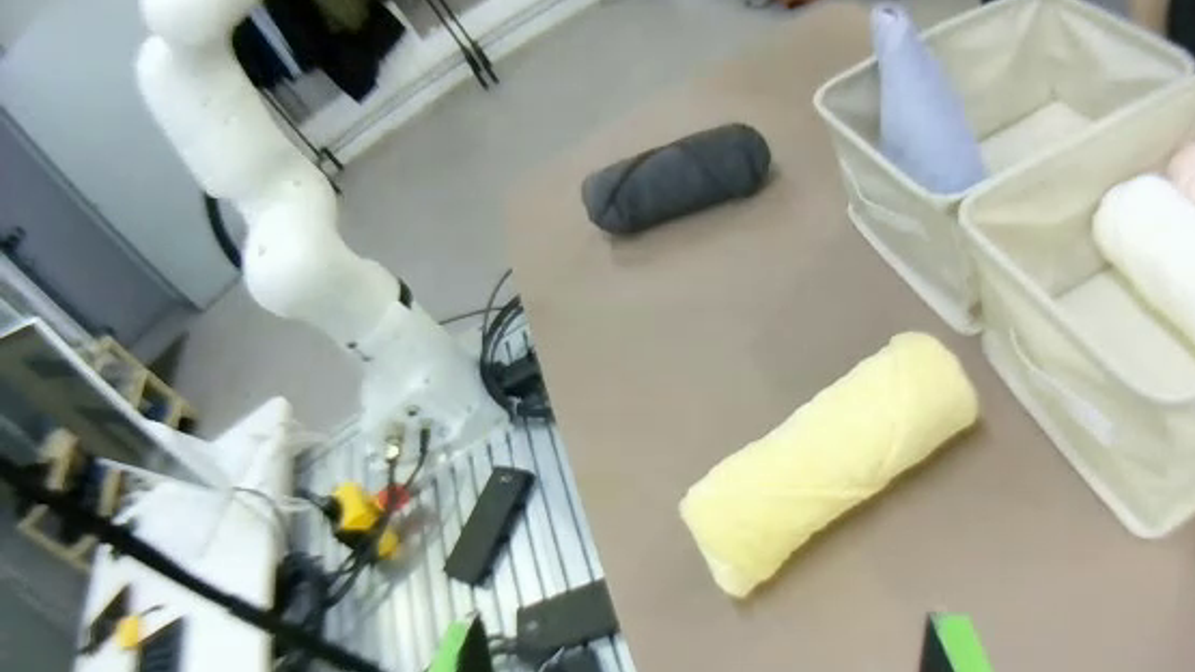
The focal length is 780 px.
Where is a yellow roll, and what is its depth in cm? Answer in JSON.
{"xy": [873, 425], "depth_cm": 51.5}
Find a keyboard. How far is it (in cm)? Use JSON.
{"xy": [160, 651], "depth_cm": 93.9}
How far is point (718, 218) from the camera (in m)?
0.83
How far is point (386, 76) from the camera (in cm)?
381.8
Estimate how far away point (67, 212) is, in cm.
346.3
